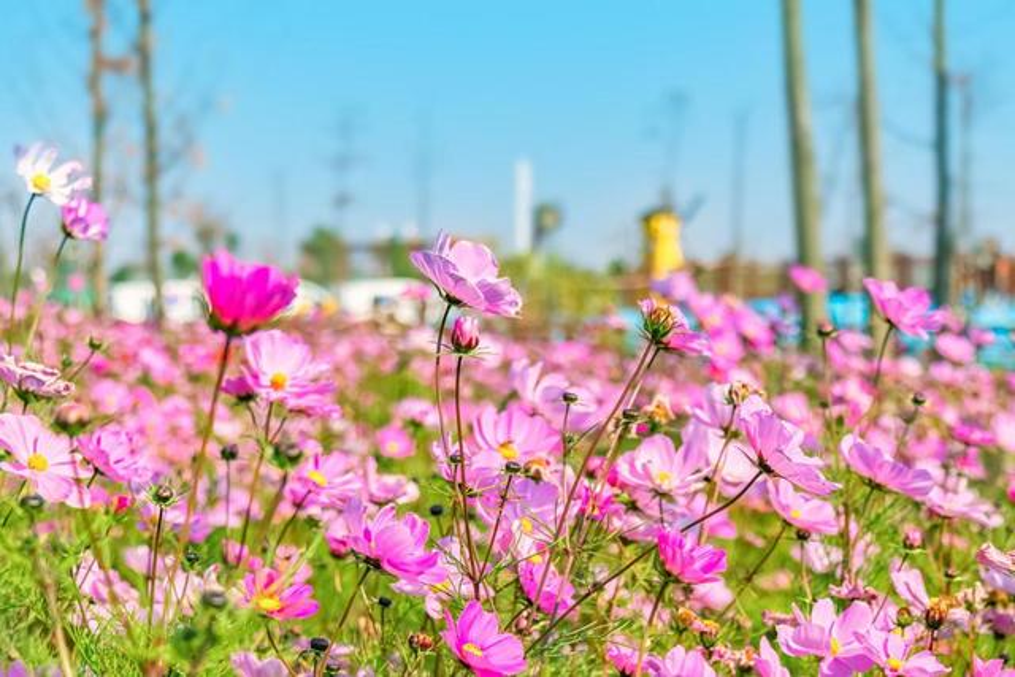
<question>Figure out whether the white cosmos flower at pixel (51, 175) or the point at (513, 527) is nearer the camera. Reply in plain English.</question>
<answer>Between the white cosmos flower at pixel (51, 175) and the point at (513, 527), the nearer to the camera turns out to be the point at (513, 527).</answer>
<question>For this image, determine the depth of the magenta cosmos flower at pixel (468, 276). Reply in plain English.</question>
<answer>From where the picture was taken, the magenta cosmos flower at pixel (468, 276) is about 3.6 feet away.</answer>
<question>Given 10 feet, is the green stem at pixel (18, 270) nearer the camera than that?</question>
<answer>yes</answer>
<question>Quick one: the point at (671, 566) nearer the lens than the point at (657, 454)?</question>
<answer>yes</answer>
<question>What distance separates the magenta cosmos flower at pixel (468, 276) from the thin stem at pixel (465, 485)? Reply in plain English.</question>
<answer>The direct distance between the magenta cosmos flower at pixel (468, 276) and the thin stem at pixel (465, 485) works out to 0.4 feet.</answer>
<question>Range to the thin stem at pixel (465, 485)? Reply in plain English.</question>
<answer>The distance from the camera to the thin stem at pixel (465, 485) is 3.6 feet.</answer>
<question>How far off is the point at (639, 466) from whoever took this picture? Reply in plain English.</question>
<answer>In this image, the depth of the point at (639, 466) is roughly 4.1 feet.</answer>
